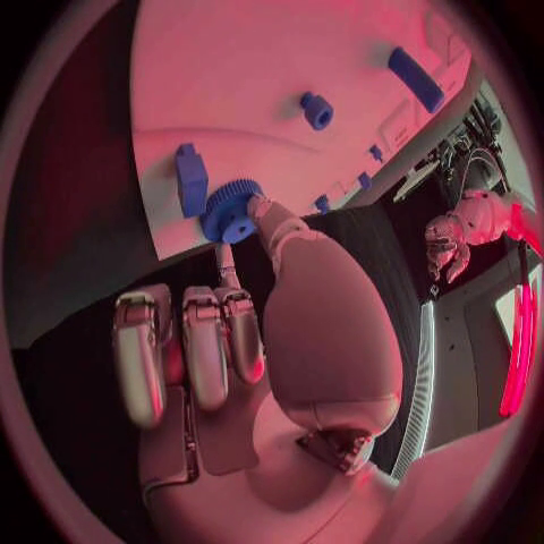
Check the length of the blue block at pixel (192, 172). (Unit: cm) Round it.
3 cm

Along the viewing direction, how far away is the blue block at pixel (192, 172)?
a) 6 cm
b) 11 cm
a

